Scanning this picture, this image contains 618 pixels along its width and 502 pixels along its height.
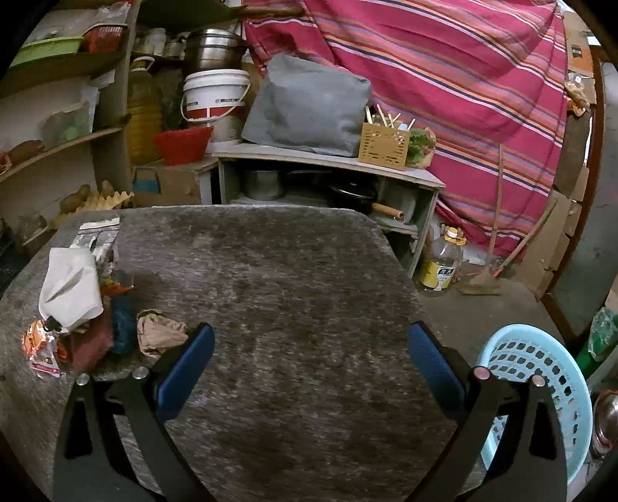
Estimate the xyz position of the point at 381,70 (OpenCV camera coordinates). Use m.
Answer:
(0.309, -0.793, 0.772)

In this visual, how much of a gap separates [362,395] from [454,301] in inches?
42.53

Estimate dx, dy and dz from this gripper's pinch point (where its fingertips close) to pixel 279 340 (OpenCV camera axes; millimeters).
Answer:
(-29, 44, 79)

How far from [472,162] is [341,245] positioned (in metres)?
1.06

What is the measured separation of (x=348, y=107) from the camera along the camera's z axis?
0.66 m

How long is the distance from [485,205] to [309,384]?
1313 millimetres

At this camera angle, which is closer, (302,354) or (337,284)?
(302,354)

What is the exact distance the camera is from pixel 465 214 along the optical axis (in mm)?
1061

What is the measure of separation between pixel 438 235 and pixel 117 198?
1.43 m

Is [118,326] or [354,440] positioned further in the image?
[118,326]

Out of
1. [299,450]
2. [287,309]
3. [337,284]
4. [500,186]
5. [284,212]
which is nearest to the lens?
[299,450]

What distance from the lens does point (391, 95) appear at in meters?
0.83

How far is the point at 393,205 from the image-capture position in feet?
2.69

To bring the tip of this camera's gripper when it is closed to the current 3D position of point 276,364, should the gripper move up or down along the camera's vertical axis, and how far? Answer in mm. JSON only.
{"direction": "down", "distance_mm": 58}

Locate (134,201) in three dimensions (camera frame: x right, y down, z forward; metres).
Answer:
(-0.659, -0.197, 0.703)

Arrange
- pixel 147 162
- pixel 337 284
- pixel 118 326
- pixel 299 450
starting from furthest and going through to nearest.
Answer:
pixel 147 162 > pixel 337 284 > pixel 118 326 > pixel 299 450

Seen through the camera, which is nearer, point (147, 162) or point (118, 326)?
point (118, 326)

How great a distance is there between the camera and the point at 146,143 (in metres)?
0.72

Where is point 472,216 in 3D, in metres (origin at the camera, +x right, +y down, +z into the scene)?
(0.873, -0.202, 1.053)

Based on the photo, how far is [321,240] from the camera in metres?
0.36

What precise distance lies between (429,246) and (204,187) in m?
0.97

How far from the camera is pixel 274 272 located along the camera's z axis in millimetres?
292

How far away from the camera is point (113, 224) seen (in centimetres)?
17.8

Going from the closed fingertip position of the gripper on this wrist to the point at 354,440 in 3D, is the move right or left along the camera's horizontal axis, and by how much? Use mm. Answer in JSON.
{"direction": "right", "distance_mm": 31}

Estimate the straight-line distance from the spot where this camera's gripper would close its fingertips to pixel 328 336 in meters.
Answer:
0.10

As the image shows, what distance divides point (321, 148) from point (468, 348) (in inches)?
38.15

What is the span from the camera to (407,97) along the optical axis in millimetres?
819
